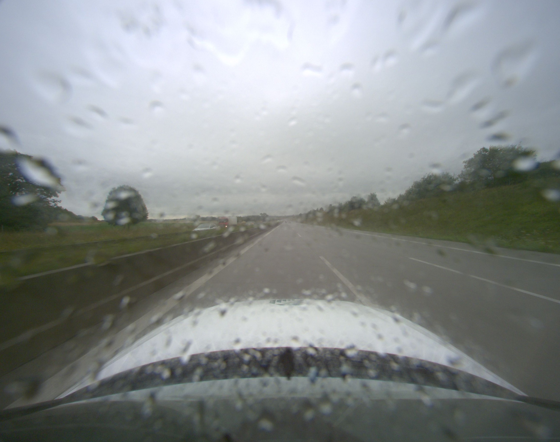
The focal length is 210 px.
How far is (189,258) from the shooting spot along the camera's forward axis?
6.44m

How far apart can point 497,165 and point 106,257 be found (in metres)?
43.7

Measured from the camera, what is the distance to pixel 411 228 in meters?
26.4

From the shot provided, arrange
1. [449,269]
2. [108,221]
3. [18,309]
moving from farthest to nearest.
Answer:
[108,221], [449,269], [18,309]

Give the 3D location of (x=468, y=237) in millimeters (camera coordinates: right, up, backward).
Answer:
(12644, -1199, -14331)

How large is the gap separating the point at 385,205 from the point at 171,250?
52216 millimetres

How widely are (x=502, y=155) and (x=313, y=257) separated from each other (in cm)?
3214

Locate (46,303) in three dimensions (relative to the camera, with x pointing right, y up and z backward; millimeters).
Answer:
(-2959, -1032, -2608)

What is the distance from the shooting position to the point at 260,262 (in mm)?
7673

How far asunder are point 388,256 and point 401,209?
3487cm

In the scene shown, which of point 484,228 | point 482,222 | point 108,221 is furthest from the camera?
point 108,221

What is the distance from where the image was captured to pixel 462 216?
2178cm

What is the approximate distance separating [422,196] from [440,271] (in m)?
40.0

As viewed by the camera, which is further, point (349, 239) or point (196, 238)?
point (349, 239)

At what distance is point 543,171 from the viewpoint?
20703 mm

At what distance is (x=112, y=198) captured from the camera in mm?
41136

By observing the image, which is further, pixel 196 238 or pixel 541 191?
pixel 541 191

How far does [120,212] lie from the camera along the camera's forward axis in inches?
1609

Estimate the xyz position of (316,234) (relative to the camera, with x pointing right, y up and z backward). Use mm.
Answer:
(3572, -1610, -23049)

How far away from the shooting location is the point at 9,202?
27643 millimetres

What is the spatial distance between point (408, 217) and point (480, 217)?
12.1 meters

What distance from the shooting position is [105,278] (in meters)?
3.54

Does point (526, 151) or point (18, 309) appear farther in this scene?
point (526, 151)
